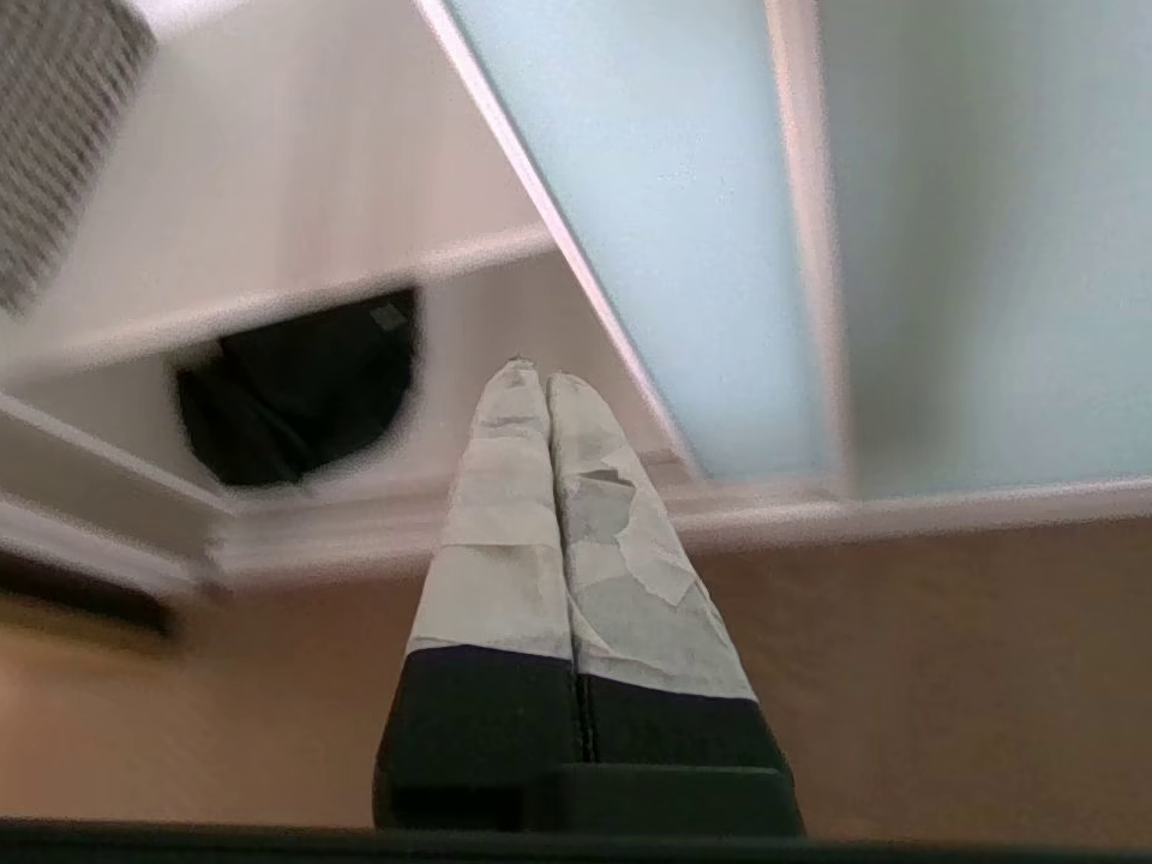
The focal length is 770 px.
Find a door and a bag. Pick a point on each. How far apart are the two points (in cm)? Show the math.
Door: at (659, 216), depth ≈ 49.0 cm
Bag: at (298, 397), depth ≈ 111.7 cm
Difference in the image plane ≈ 37.9 cm
Depth difference = 111.7 − 49.0 = 62.7 cm
Total distance = √(difference in the image plane² + depth difference²) = √(37.9² + 62.7²) = 73.3 cm
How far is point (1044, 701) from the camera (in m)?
0.791
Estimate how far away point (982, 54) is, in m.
0.349
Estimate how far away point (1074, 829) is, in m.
0.736
